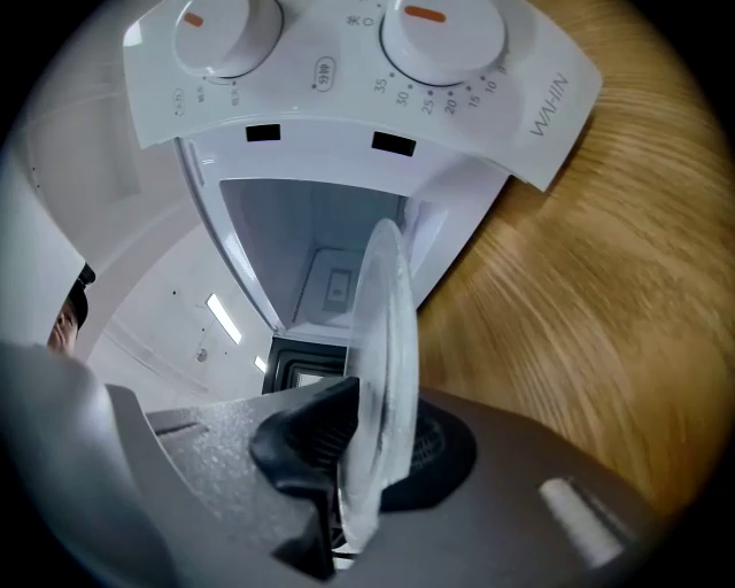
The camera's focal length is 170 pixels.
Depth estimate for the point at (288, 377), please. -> Approx. 0.291 m
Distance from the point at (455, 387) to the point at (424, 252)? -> Approx. 0.130 m
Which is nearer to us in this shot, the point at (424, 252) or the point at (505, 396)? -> The point at (505, 396)
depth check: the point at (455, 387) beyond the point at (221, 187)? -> Yes
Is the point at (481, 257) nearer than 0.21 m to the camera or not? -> Yes
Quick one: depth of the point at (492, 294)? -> Approx. 0.117 m
